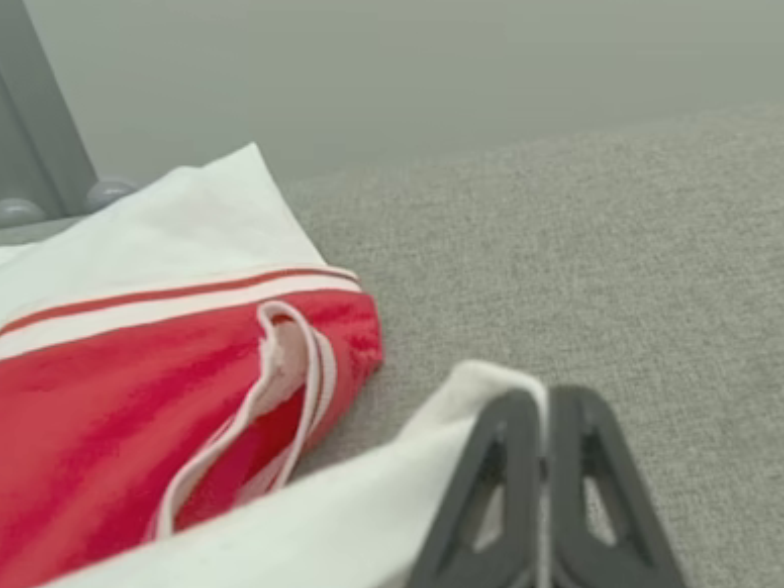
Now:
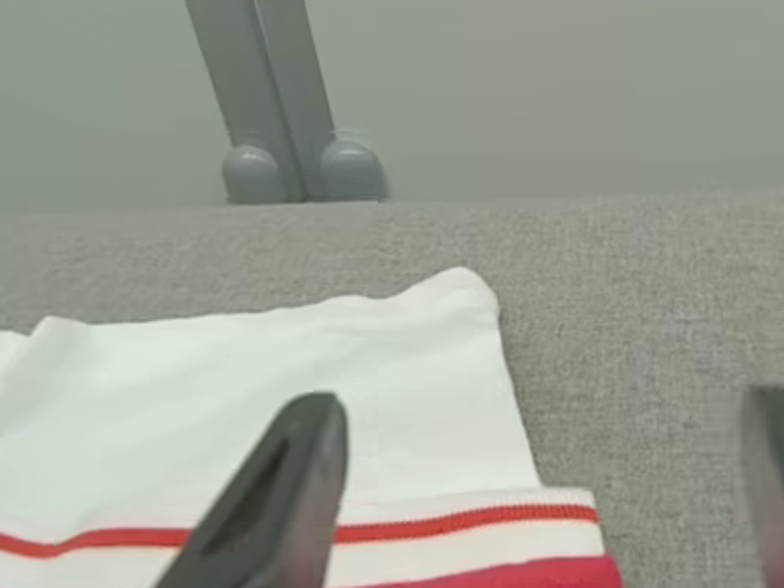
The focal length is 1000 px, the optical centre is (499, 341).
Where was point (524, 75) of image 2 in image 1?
[268, 101]
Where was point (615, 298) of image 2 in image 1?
[314, 242]
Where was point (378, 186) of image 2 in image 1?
hidden
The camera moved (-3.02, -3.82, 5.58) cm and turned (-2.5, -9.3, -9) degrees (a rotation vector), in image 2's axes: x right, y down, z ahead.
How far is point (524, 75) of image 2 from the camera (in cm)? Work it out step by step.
In image 1: (268, 101)
Lens distortion: small
Without the rotation = (268, 101) rotated by (2.5, 9.3, 9) degrees = (475, 40)
Shift in x = 475 - 524 = -49 px
Pixels from centre = 475 - 499 = -24 px
Depth = (focal length · move right - pixels from centre · move ahead) / shift = (1000 · (-3.02) - (-24) · 5.58) / (-49) = (-3020 - (-133.92)) / (-49) = -2886.08 / (-49) = 58.9 cm
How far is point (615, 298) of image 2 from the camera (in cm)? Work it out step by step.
In image 1: (314, 242)
Lens distortion: small
Without the rotation = (314, 242) rotated by (2.5, 9.3, 9) degrees = (498, 185)
Shift in x = 498 - 615 = -117 px
Pixels from centre = 498 - 499 = -1 px
Depth = (focal length · move right - pixels from centre · move ahead) / shift = (1000 · (-3.02) - (-1) · 5.58) / (-117) = (-3020 - (-5.58)) / (-117) = -3014.42 / (-117) = 25.8 cm
